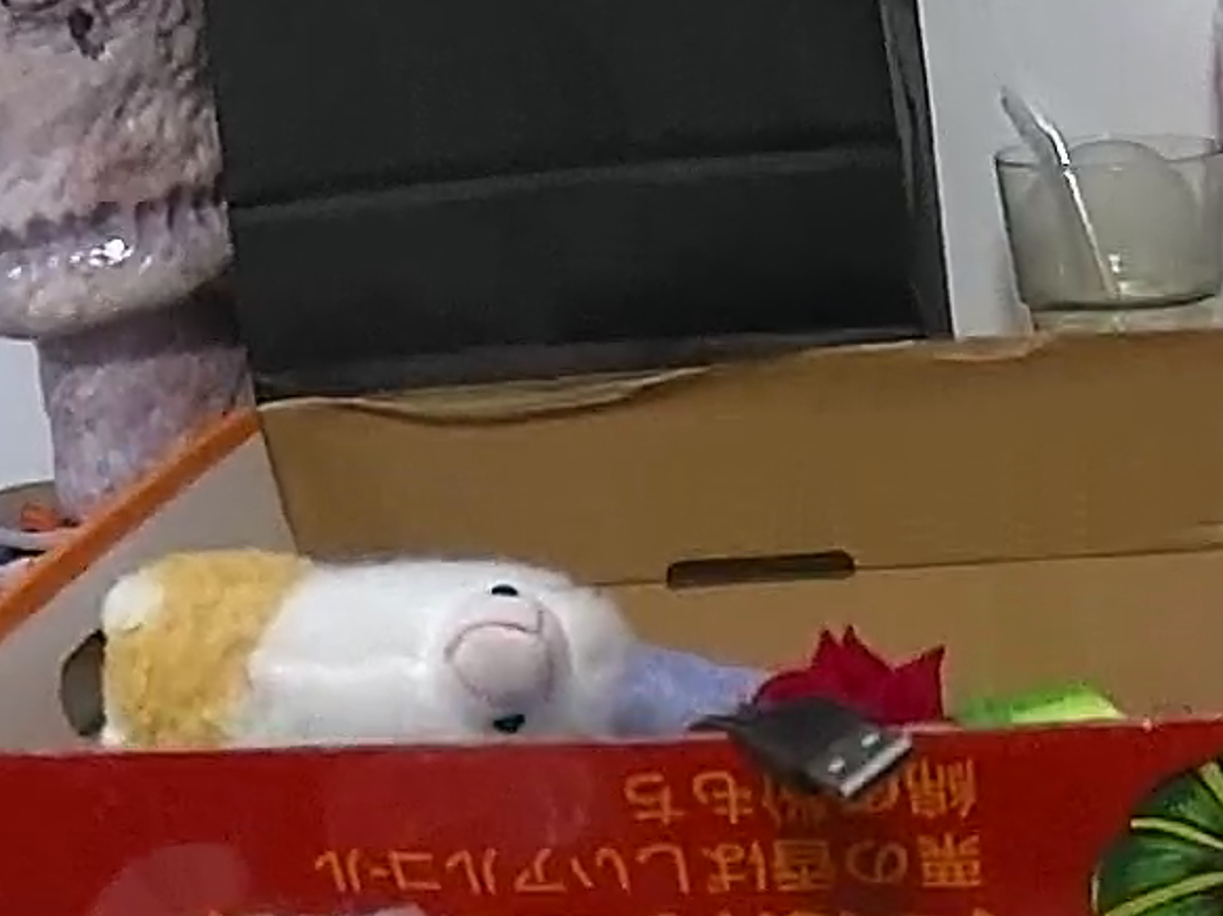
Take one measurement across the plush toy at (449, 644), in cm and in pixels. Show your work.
True span ≈ 11.9 cm
Endpoints: (106, 650), (638, 642)
Span in pixels = √((638 - 106)² + (650 - 642)²) = 532 px
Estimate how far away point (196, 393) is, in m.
0.605
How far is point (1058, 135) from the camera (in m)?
0.578
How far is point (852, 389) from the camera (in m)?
0.454
